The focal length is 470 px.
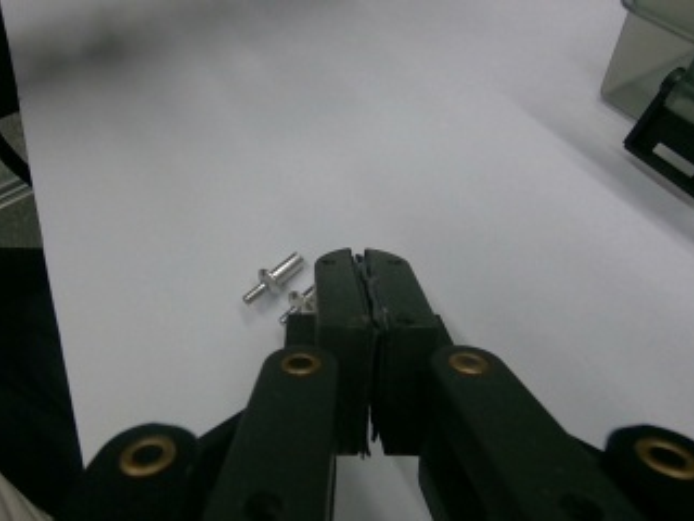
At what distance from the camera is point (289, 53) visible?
0.204m

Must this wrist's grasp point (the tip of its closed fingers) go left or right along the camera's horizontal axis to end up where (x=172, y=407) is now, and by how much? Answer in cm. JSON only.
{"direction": "left", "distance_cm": 4.8}

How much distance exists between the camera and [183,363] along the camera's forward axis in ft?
0.424

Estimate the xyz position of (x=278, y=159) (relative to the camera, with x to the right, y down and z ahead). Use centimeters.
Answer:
(-2.5, -3.6, 16.8)

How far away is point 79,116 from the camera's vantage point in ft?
0.655

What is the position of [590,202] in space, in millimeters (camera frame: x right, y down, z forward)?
(71, -17, 141)

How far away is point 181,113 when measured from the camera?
19.1 centimetres

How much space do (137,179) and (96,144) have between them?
3.3cm

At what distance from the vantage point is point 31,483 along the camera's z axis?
0.183 metres

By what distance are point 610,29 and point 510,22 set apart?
3.6 centimetres

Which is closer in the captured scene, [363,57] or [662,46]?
[662,46]

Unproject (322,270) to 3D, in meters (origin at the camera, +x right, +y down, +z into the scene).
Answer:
(-0.005, 0.002, 0.095)

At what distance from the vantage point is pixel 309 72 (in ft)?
0.636

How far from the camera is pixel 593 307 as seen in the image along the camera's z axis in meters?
0.124

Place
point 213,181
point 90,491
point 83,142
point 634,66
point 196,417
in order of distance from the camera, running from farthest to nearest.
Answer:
point 83,142
point 213,181
point 634,66
point 196,417
point 90,491

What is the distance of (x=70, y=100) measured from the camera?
20.7cm

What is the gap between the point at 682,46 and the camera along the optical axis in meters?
0.125

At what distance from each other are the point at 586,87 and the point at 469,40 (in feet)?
0.165

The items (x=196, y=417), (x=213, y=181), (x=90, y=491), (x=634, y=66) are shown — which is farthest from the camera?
(x=213, y=181)

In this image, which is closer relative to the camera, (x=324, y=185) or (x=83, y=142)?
(x=324, y=185)

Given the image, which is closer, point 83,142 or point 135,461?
point 135,461

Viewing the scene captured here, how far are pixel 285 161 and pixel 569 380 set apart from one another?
111 millimetres

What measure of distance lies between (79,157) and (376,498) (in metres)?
0.169

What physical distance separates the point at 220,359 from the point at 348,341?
0.211 ft

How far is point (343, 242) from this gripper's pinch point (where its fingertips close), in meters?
0.035

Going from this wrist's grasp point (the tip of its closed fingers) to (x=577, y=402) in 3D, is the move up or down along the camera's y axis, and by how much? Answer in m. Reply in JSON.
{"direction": "down", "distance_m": 0.027}

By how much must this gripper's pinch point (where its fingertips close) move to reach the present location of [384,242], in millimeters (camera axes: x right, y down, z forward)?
(9, -12, 31)
